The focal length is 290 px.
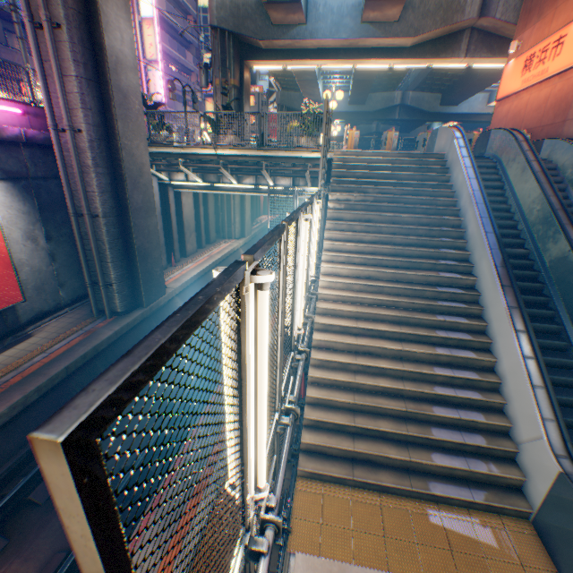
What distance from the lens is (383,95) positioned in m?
36.4

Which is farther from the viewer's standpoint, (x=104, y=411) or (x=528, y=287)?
(x=528, y=287)

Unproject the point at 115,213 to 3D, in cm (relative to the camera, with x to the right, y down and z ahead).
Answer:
(-600, -257, 1009)

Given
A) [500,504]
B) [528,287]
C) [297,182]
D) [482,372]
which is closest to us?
[500,504]

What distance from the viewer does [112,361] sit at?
32.1 ft

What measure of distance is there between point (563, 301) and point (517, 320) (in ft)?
7.23

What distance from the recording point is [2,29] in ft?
57.4

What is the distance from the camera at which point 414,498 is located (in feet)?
16.8

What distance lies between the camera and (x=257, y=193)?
15750mm

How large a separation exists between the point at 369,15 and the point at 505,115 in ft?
31.3

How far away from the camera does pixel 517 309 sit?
612 cm

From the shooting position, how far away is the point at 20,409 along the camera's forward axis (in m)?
7.03

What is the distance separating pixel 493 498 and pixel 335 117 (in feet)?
143

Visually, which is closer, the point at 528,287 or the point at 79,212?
the point at 528,287

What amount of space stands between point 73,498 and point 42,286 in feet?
41.3

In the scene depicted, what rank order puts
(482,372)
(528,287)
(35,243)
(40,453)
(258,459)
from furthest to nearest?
(35,243)
(528,287)
(482,372)
(258,459)
(40,453)

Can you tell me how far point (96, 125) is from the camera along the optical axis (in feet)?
29.3

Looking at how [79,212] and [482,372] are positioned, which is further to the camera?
[79,212]

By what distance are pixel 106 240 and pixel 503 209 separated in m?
13.5

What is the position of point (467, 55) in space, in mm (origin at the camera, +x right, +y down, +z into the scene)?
(11381, -14472, 17984)

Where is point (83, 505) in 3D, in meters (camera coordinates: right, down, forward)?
(-0.41, 0.44, 0.58)

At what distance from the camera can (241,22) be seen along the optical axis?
18.1 metres

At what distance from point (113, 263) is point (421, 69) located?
1529 inches
